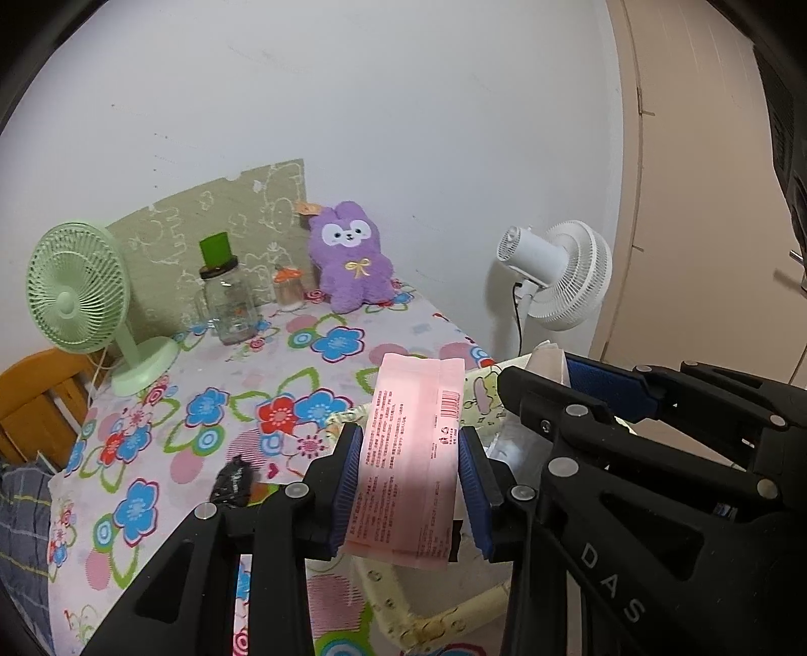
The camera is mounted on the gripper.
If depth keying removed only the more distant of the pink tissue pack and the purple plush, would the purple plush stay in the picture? no
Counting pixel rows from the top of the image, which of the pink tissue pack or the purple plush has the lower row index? the purple plush
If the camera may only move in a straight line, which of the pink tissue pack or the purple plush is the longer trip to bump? the purple plush
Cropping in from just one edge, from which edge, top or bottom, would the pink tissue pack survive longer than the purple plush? top
